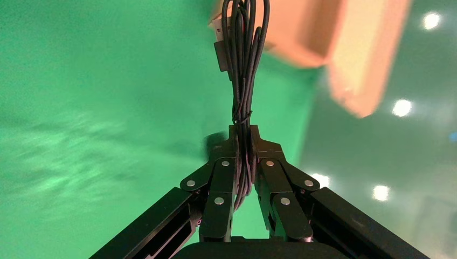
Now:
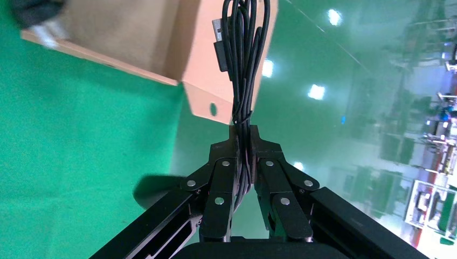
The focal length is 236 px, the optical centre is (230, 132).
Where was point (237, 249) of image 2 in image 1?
on the gripper
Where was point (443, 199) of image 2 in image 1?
out of view
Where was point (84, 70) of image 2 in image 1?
hidden
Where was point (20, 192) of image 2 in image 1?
[202, 146]
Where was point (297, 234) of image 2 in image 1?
on the gripper
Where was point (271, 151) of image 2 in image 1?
on the gripper
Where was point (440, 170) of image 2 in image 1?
out of view
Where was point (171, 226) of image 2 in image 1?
on the gripper
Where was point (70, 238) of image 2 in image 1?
hidden
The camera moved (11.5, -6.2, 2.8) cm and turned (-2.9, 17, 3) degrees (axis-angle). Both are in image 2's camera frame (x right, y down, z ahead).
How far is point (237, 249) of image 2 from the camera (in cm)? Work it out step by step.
In image 1: it moves with the camera, so can't triangulate
Depth ≈ 6.4 cm
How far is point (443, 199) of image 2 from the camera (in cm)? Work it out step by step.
In image 1: out of view, so can't triangulate
Depth ≈ 320.0 cm
